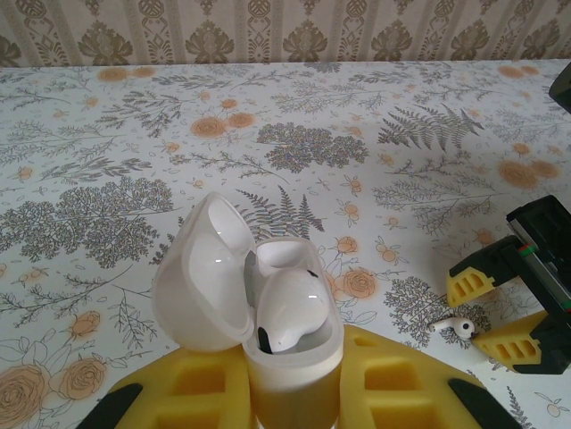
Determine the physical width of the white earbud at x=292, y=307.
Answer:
14 mm
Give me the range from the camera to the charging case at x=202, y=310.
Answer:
58 mm
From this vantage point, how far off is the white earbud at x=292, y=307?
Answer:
66 mm
